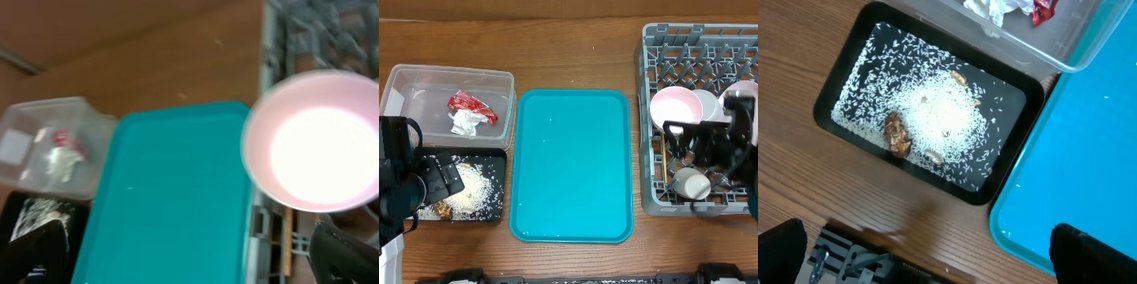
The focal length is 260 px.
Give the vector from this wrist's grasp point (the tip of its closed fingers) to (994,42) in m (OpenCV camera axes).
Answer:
(0.062, -0.150, 0.209)

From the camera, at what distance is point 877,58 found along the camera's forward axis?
369 millimetres

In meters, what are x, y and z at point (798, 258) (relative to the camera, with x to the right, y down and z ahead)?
(-0.053, 0.041, 0.087)

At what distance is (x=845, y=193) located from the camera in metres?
0.374

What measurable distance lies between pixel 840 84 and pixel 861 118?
0.191 ft

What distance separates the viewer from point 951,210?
0.381 m

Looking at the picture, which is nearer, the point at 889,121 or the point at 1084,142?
the point at 889,121

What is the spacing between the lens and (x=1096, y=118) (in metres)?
0.384

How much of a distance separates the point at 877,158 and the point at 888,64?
140 mm

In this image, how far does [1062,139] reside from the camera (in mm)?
383

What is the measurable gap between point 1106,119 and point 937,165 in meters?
0.254

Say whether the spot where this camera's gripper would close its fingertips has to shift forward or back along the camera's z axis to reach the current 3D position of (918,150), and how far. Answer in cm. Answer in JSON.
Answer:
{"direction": "forward", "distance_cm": 28.1}

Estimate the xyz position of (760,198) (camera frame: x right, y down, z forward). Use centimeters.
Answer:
(-28.5, 8.6, 37.0)

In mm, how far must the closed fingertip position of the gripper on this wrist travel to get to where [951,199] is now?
291

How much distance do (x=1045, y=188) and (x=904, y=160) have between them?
21.1 cm

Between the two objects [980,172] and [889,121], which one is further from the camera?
[980,172]

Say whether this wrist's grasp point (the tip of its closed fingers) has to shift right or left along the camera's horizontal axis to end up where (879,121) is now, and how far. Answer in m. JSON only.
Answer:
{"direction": "left", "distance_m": 0.093}

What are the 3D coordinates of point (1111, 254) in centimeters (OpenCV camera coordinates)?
(4.4, 3.0, 7.2)

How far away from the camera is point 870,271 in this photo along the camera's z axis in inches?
13.98

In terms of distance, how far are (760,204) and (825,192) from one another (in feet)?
0.339

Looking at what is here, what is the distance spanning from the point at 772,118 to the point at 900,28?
0.233 metres

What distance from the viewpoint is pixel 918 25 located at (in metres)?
0.349

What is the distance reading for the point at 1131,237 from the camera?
39.3 centimetres

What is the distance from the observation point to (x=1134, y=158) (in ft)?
1.272
